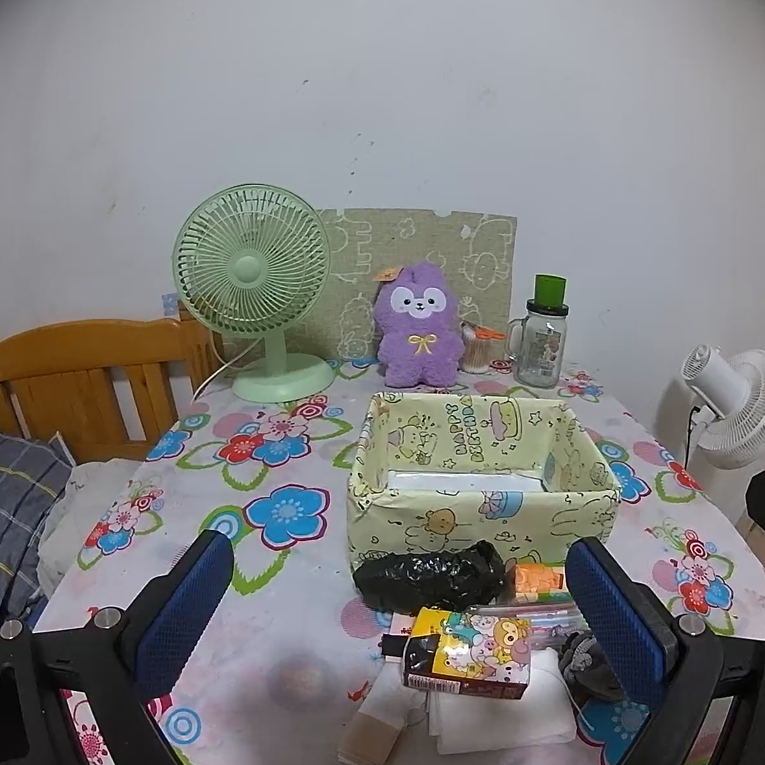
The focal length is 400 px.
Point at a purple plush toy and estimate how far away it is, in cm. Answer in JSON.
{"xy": [420, 332], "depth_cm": 61.4}
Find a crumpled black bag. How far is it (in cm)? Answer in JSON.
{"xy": [430, 575], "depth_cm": 24.9}
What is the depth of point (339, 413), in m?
0.560
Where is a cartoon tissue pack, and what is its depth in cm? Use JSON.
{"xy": [468, 653], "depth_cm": 20.2}
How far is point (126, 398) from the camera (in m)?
0.751
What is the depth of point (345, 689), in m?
0.218
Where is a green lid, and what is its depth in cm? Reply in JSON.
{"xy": [549, 290], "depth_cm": 57.6}
